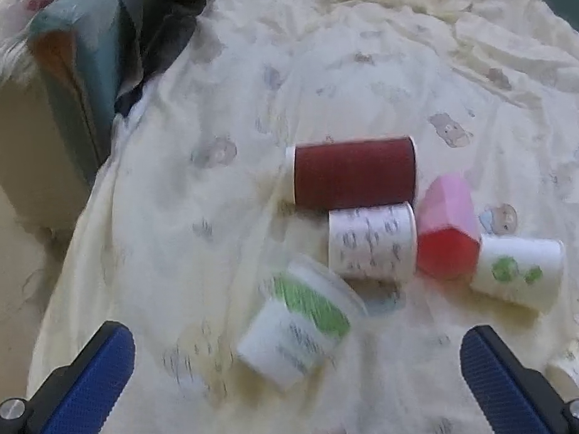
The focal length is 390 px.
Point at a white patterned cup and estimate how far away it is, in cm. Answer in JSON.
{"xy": [371, 241], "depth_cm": 31.2}
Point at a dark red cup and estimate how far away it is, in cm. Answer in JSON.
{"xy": [354, 171], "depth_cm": 36.2}
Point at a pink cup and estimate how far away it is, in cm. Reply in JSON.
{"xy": [448, 225], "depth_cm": 32.4}
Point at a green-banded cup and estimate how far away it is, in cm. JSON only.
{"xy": [297, 322], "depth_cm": 25.4}
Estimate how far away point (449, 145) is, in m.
0.484
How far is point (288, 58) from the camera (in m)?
0.603
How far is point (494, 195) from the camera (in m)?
0.425
